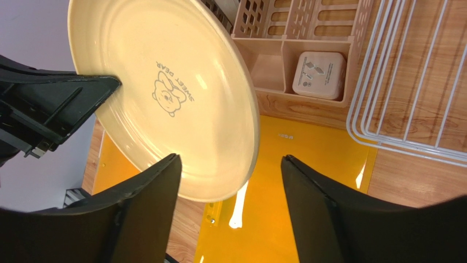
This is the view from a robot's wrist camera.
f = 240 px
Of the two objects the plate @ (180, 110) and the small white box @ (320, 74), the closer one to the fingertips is the plate.
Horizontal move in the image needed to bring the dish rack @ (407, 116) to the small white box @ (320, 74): left.
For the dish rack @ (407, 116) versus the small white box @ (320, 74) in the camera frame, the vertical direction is down.
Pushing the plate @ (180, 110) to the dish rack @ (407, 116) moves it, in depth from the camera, farther
